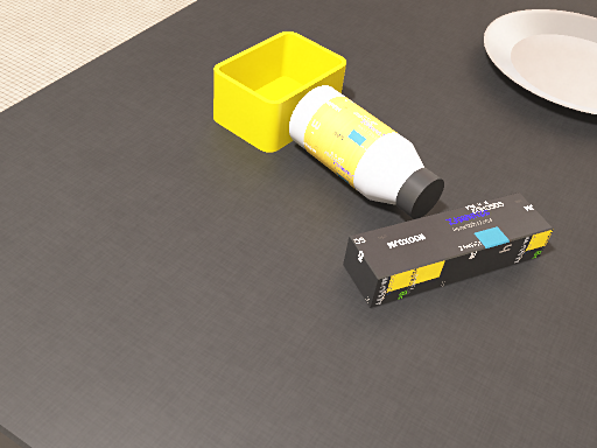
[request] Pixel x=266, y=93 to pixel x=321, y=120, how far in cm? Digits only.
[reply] 9.1
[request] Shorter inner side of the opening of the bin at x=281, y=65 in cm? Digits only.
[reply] 5.3
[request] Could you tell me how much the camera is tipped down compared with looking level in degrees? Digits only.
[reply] 44
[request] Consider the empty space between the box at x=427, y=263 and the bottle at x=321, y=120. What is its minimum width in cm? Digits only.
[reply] 1.0
